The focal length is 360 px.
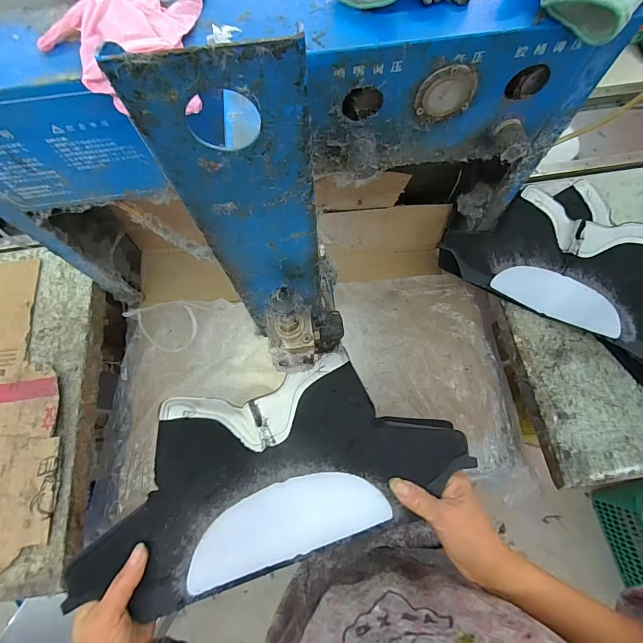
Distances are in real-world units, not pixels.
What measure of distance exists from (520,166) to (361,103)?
248mm

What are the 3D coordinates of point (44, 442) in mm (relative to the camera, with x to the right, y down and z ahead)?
(-395, 168, 528)

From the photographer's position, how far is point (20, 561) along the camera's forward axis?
0.495 meters

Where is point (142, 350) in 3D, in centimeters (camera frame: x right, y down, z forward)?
(-32.4, 4.8, 65.4)

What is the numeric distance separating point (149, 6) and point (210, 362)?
0.494m

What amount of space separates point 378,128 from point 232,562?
44.9 centimetres

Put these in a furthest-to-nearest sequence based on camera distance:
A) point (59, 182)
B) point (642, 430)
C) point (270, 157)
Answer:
point (642, 430) > point (59, 182) > point (270, 157)

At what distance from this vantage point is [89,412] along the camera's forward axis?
56.1 cm

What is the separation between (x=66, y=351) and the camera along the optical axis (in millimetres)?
576

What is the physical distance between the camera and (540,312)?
23.25 inches

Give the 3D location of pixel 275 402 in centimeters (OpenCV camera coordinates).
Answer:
(-5.5, 9.1, 43.0)

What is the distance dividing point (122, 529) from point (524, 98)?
577 mm

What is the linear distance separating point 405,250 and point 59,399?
63.7 cm

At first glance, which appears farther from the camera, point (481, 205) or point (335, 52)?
point (481, 205)

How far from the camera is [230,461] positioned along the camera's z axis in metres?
0.405

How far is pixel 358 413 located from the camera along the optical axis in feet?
1.329

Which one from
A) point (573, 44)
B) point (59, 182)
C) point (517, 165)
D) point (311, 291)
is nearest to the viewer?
point (311, 291)

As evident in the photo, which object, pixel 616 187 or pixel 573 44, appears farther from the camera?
pixel 616 187

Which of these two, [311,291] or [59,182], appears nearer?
[311,291]

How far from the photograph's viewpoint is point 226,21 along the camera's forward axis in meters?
0.296

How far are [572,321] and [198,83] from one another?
641 millimetres

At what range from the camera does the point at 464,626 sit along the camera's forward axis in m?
0.288

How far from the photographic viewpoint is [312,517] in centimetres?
38.0
